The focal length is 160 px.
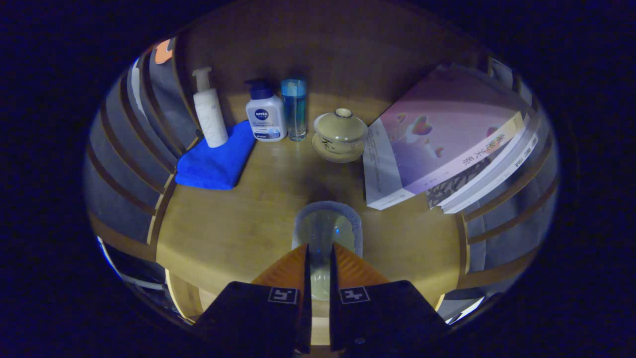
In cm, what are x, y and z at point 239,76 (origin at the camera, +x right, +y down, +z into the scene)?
(-13.2, -19.1, 17.0)

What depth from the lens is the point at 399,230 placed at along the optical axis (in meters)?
0.193

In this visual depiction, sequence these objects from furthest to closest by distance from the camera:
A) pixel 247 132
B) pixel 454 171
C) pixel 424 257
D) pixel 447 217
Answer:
pixel 247 132
pixel 447 217
pixel 424 257
pixel 454 171

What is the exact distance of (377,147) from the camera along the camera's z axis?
22.0 cm

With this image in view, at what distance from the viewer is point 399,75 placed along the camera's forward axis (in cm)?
16.1

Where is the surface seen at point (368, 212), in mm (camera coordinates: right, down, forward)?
(62, 48, 208)

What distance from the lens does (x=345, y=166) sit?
0.822 ft

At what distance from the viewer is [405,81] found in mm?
168

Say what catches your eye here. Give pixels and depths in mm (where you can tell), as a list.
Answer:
- blue cloth [216, 159]: 218 mm
- lidded tea bowl [340, 134]: 206 mm
- clear glass cup [325, 229]
- wooden countertop [238, 219]: 189 mm

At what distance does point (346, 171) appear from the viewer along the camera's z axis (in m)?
0.245

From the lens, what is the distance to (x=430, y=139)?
13.5 centimetres

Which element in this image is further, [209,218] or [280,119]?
[280,119]

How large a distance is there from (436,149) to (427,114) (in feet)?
0.194

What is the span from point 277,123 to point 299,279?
0.783 ft

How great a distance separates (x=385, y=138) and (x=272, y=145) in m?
0.189

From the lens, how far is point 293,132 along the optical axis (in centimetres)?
25.9

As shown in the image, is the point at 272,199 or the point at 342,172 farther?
the point at 342,172

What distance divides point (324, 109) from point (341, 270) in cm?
25.5
